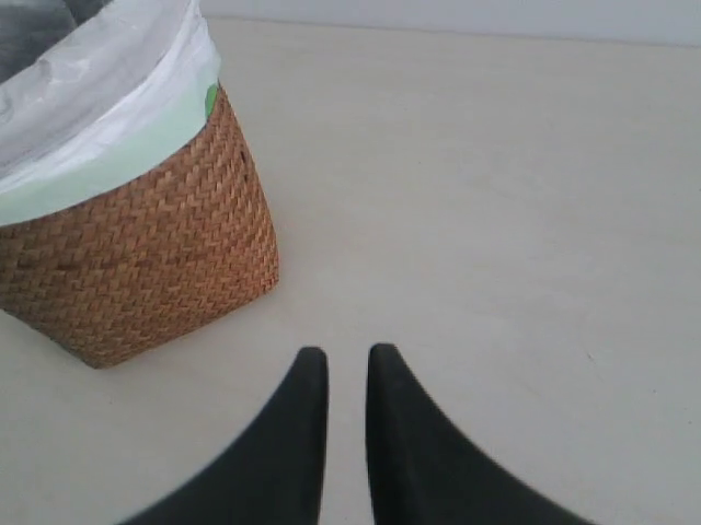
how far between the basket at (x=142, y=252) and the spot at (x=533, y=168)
The distance is about 12.6 in.
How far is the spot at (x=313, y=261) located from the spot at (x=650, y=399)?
The distance is about 9.9 in.
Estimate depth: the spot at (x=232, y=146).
Maybe 13.6 in.
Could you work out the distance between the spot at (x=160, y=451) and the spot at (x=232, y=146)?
Straight line: 8.3 in.
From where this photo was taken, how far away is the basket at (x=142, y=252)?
The depth is 12.7 in.
